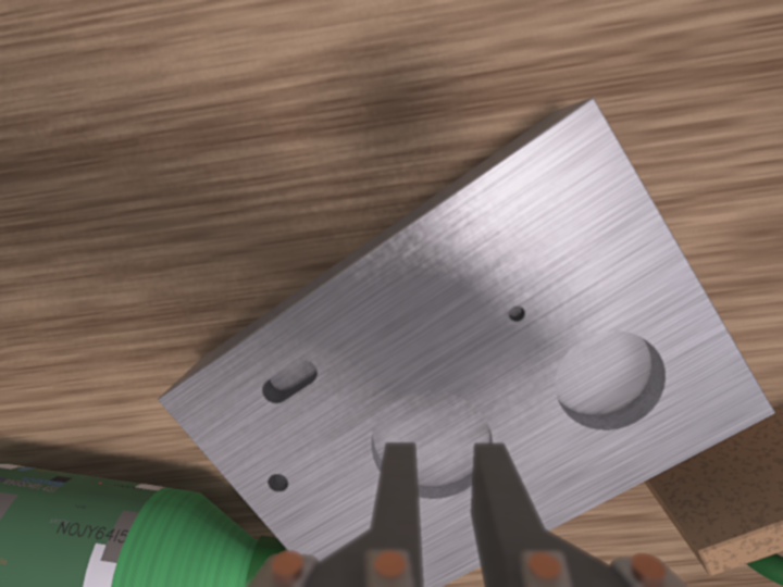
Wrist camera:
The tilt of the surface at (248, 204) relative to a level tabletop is 0 degrees.
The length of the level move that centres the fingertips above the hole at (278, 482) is 8.1 cm.
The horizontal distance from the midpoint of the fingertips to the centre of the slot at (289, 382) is 5.4 cm.
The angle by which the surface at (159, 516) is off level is 76 degrees.
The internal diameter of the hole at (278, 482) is 0.8 cm.
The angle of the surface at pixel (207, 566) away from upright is 39 degrees.
